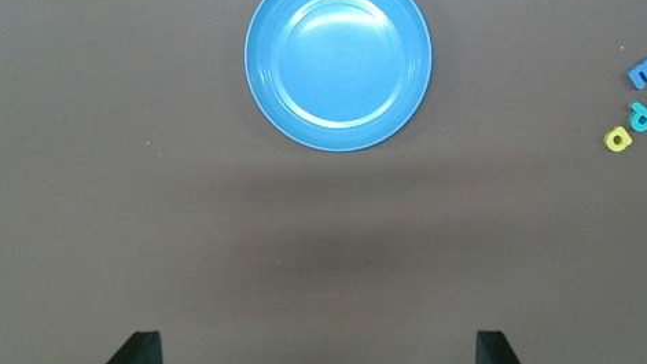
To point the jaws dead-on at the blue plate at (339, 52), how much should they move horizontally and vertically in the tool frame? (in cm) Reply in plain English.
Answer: The sideways and vertical offset from the gripper's axis to the blue plate at (339, 52) is 0.6 cm to the left and 12.2 cm up.
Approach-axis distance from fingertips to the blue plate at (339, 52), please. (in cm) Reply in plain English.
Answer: For the fingertips to be even with the blue plate at (339, 52), the arm must advance 42.2 cm.
